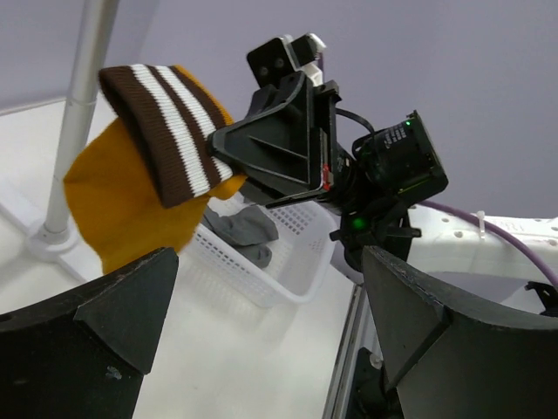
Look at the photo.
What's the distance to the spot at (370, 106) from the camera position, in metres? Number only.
0.640

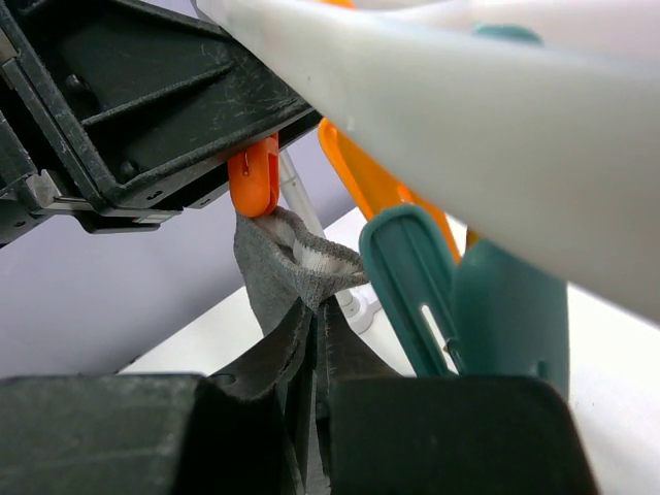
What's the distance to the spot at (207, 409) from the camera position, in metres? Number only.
0.037

